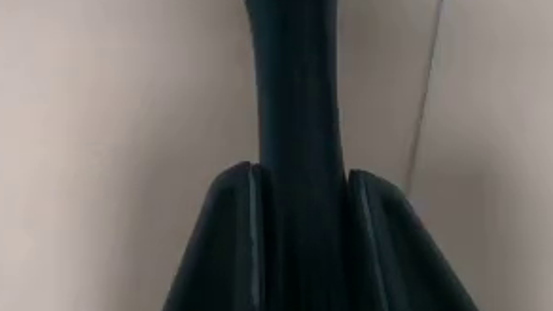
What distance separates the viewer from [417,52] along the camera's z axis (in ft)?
0.643

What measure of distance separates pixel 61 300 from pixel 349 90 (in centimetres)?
10.5

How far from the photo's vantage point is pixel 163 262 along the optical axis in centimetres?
17.4

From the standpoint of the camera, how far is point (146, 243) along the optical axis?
176 mm

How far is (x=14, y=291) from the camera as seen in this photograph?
17.3cm

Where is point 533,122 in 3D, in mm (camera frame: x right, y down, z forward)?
(75, -9, 184)

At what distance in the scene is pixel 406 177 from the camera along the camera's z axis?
180 millimetres

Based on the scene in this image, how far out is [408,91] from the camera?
0.191 meters

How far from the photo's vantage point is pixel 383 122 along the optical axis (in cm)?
18.8

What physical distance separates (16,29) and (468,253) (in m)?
0.160

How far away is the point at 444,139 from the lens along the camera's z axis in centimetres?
18.4

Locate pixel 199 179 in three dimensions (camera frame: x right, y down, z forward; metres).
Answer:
(-0.023, 0.007, 0.183)

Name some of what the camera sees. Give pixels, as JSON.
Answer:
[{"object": "black-handled utensil", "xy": [290, 19]}]

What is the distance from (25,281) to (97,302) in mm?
23
